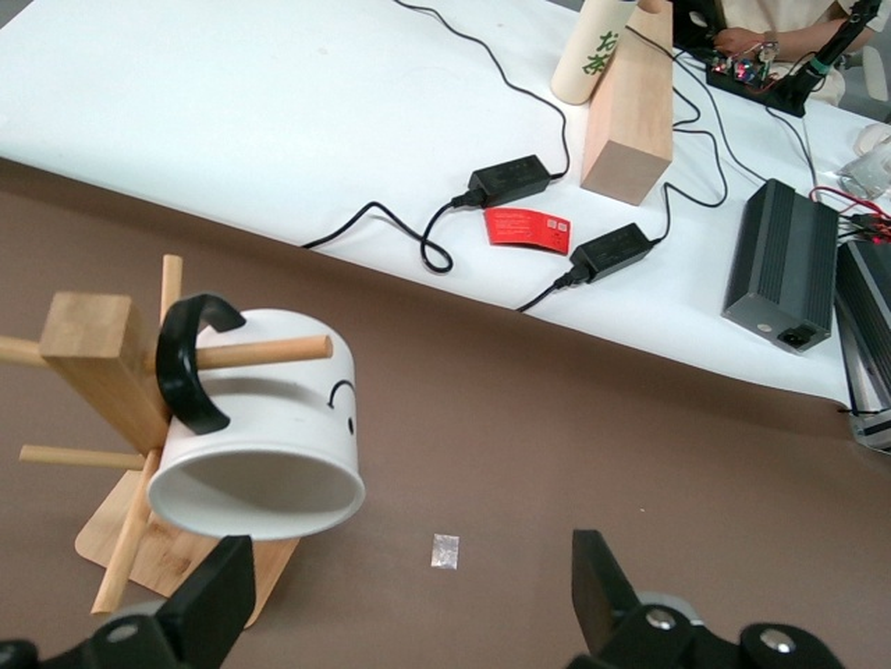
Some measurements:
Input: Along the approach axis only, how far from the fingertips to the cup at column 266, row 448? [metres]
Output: 0.056m
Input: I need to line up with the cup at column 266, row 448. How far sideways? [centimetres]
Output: left: 6.4cm
